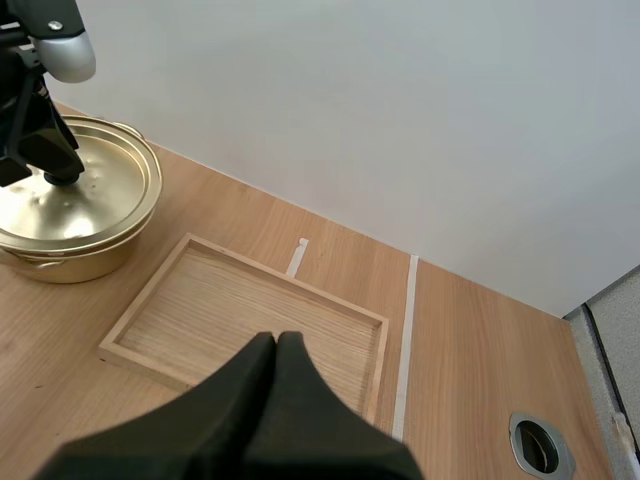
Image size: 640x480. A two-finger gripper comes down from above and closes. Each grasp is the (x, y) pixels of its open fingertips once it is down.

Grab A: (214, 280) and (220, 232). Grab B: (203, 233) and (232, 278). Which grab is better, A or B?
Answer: B

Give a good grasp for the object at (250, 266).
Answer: [[260, 286], [273, 267]]

